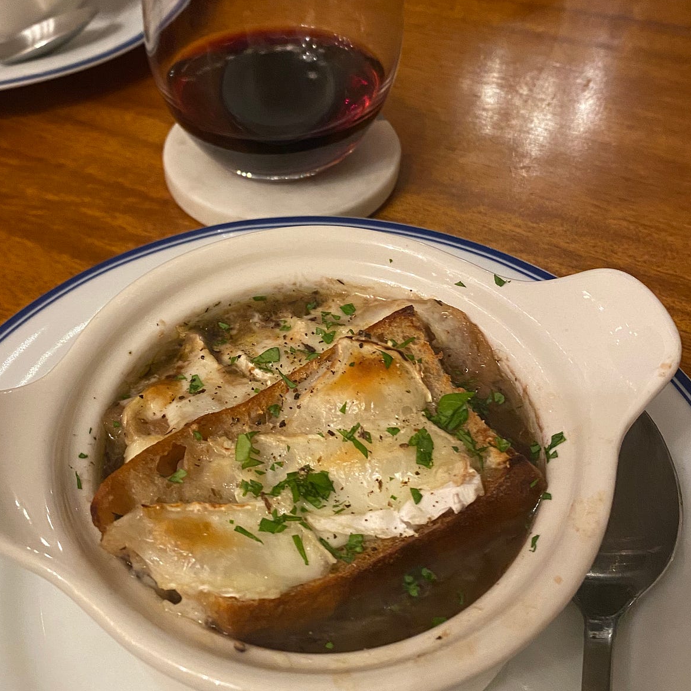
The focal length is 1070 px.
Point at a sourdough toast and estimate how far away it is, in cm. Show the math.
Location: (274, 416)
Edge pixels: (101, 529), (493, 433)
Apparent span = √((493 - 101)² + (529 - 433)²) = 404 px
Physical span ≈ 9.9 cm
Depth = focal length × physical span / apparent span = 1070 × 9.9 / 404 = 26.2 cm
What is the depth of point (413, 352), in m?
0.281
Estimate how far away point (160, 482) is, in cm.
26.4
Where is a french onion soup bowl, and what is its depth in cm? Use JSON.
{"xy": [314, 471], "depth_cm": 26.0}
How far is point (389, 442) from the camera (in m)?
0.263
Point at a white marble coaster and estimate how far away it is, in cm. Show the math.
Location: (288, 196)
Edge pixels: (167, 184), (396, 177)
Apparent span = √((396 - 167)² + (184 - 177)²) = 229 px
Physical span ≈ 8.4 cm
Depth = focal length × physical span / apparent span = 1070 × 8.4 / 229 = 39.2 cm
